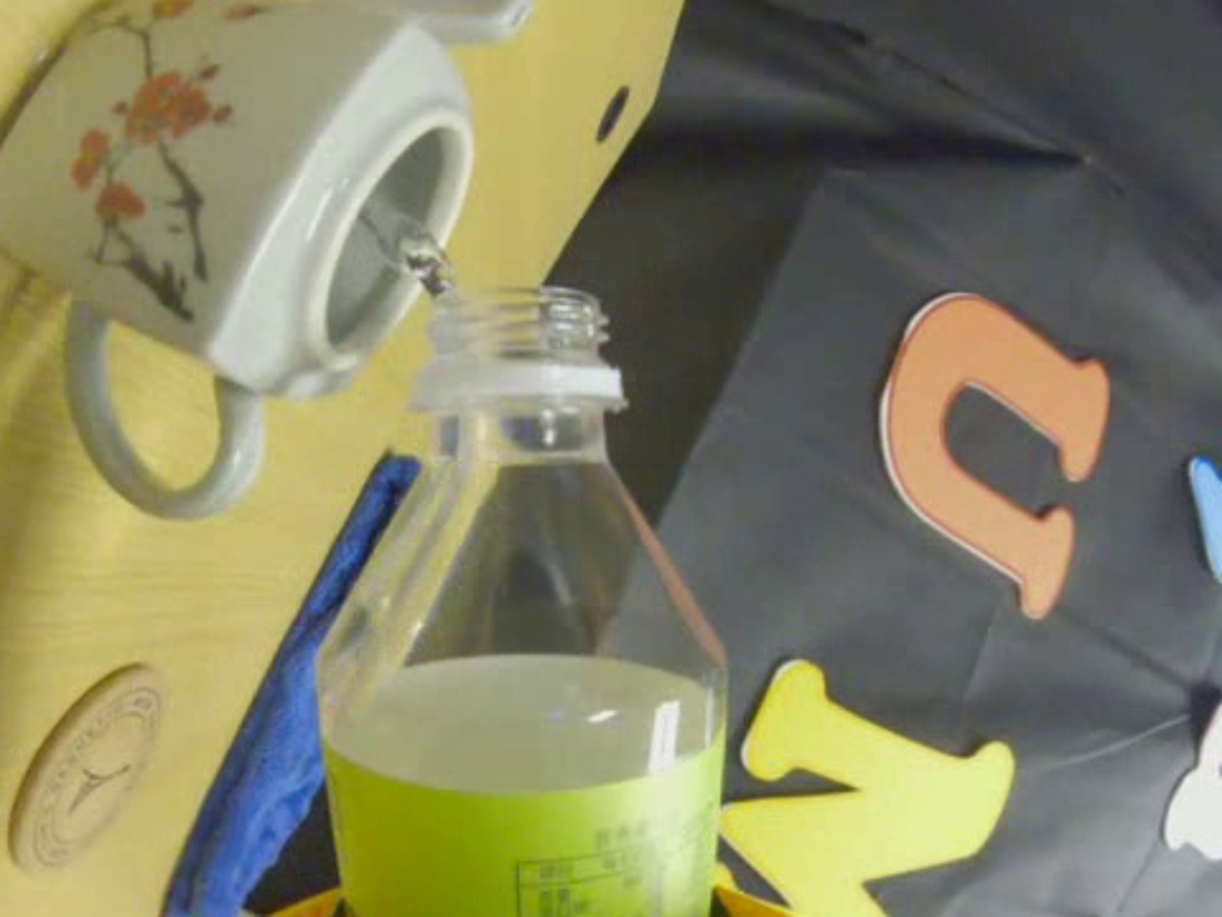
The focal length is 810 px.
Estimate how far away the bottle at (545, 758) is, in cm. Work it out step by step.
Physical span ~ 5.2 cm
Opposite edges: (327, 771), (719, 748)
Span in pixels = sqrt((719 - 327)**2 + (771 - 748)**2) = 393 px
Depth = focal length * physical span / span in pixels = 810 * 5.2 / 393 = 10.7 cm
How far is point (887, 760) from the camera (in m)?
0.688
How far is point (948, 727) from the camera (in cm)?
70.8
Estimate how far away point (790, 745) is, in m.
0.674
